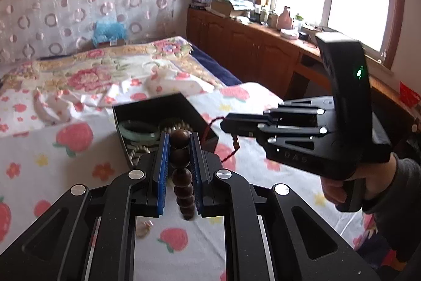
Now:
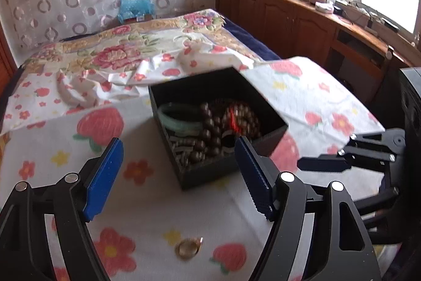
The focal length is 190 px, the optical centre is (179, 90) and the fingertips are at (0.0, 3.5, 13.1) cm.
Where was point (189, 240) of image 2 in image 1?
[142, 223]
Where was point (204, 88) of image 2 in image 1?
[155, 109]
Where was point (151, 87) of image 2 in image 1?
[114, 107]
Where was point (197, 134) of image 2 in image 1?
[150, 144]
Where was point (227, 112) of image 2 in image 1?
[174, 128]
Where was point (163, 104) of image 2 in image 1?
[123, 120]
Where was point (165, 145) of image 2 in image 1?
[124, 152]
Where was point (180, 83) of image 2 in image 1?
[136, 105]
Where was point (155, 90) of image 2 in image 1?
[117, 110]
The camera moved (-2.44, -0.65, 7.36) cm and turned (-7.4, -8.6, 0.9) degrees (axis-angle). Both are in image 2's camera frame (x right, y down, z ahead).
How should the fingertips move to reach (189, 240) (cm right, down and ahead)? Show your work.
Same point in image 1: (142, 223)
Lens distortion: too large to triangulate
Estimated depth: about 14.5 cm
Right of the camera: about 1.0 cm
Down from the camera: about 14.8 cm
Offset = (right, down, depth) - fingertips = (1.0, 14.8, 14.5) - (0.0, 3.5, 13.1) = (1.0, 11.3, 1.4) cm
If I closed now, would that point be between the fingertips? no
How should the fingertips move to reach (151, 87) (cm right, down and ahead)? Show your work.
Same point in image 1: (114, 107)
Lens distortion: small
Corrected for the turn = (114, 107) rotated by (7.4, 8.6, -0.9) degrees = (145, 83)
Parallax in x = 145 - 151 = -6 px, too small to triangulate
Estimated depth: about 23.9 cm
Right of the camera = (x - centre x) * depth / focal length = (151 - 179) * 23.9 / 190 = -3.5 cm
Down from the camera = (y - centre y) * depth / focal length = (87 - 90) * 23.9 / 190 = -0.4 cm
Offset = (right, down, depth) - fingertips = (-3.5, -0.4, 23.9) - (0.0, 3.5, 13.1) = (-3.5, -3.9, 10.8) cm
If I closed now, would that point be between the fingertips? no
